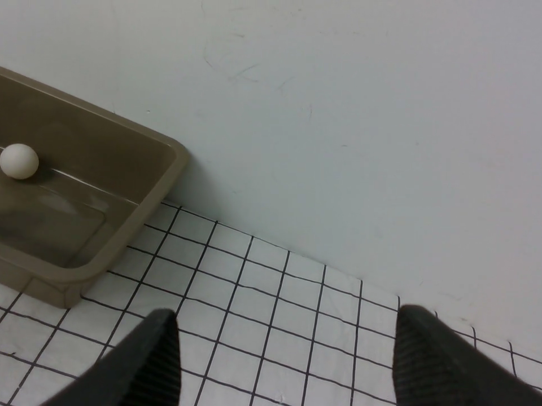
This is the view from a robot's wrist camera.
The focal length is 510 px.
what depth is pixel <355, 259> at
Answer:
24.3 in from the camera.
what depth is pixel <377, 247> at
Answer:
23.5 in from the camera.
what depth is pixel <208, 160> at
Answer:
23.3 in from the camera.
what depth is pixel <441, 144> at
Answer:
19.8 in from the camera.
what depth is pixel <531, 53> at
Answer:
17.0 in from the camera.
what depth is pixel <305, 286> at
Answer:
23.7 in from the camera.
